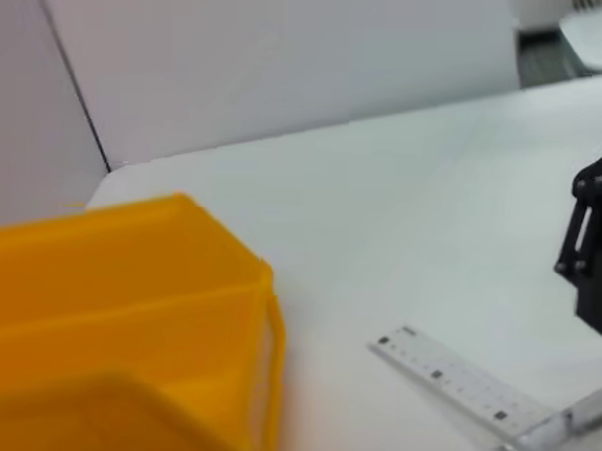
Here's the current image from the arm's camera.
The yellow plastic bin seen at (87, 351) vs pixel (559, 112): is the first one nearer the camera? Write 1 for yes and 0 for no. 1
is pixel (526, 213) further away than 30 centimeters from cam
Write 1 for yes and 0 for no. 1
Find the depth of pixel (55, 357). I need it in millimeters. I'd estimate 503 millimeters.
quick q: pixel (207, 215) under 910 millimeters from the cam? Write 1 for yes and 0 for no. 1
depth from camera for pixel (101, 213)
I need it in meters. Pixel (101, 213) sits about 0.461 meters away.
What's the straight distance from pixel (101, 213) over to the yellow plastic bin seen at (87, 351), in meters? Somewhere around 0.090 meters.
